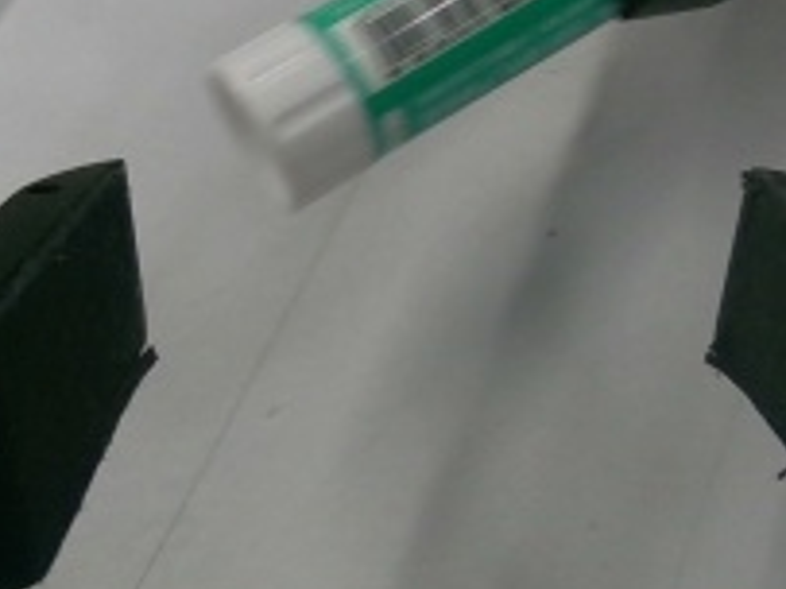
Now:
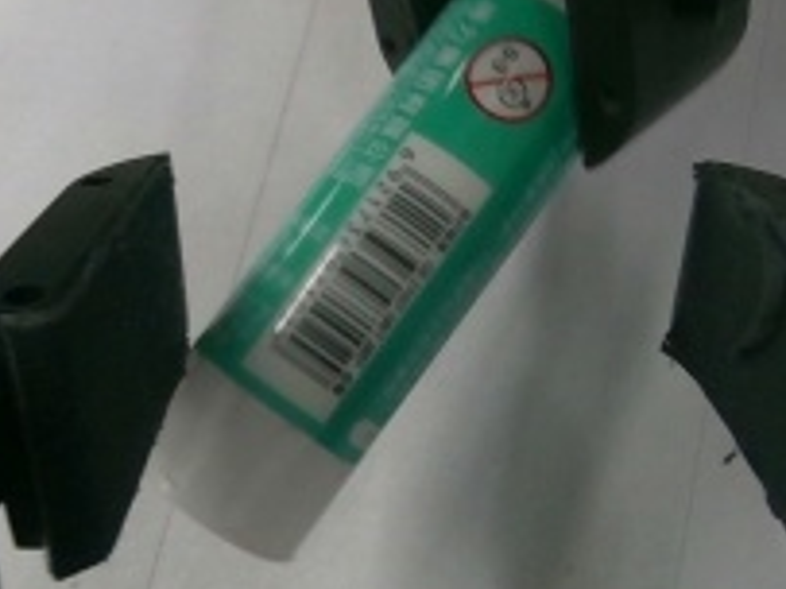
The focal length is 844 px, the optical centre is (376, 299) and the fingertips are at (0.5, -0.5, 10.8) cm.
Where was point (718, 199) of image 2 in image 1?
[770, 208]
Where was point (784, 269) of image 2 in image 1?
out of view
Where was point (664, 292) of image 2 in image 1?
[707, 302]
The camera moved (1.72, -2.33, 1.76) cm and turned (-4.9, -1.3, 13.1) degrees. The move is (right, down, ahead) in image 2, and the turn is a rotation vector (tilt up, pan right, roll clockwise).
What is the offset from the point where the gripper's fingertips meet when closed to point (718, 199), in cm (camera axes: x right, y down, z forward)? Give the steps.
Same point in image 1: (770, 208)
Lens distortion: small
Without the rotation = (770, 208) rotated by (4.9, 1.3, -13.1) degrees = (760, 41)
Parallax in y = 41 − 199 = -158 px
Pixels from centre = 41 − 299 = -258 px
Depth = (focal length × move down − pixels from centre × move ahead) ÷ parallax = (844 × (-2.33) − (-258) × 1.76) ÷ (-158) = (-1966.52 − (-454.08)) ÷ (-158) = -1512.44 ÷ (-158) = 9.6 cm
Right of the camera = (x − centre x) × depth ÷ focal length = (718 − 376) × 9.6 ÷ 844 = 3.9 cm
Down from the camera = (y − centre y) × depth ÷ focal length = (199 − 299) × 9.6 ÷ 844 = -1.1 cm
Offset = (right, down, depth) − fingertips = (3.9, -1.1, 9.6) − (0.5, -0.5, 10.8) = (3.4, -0.6, -1.2) cm
If I closed now, would that point be between the fingertips? maybe
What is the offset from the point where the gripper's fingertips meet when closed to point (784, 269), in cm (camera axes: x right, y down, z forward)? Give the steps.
Same point in image 1: out of view, so can't triangulate
Depth ≈ 8.2 cm
Right of the camera = (x − centre x) × depth ÷ focal length = (784 − 376) × 8.2 ÷ 844 = 4.0 cm
Down from the camera = (y − centre y) × depth ÷ focal length = (269 − 299) × 8.2 ÷ 844 = -0.3 cm
Offset = (right, down, depth) − fingertips = (4.0, -0.3, 8.2) − (0.5, -0.5, 10.8) = (3.5, 0.2, -2.6) cm
If I closed now, would that point be between the fingertips? maybe
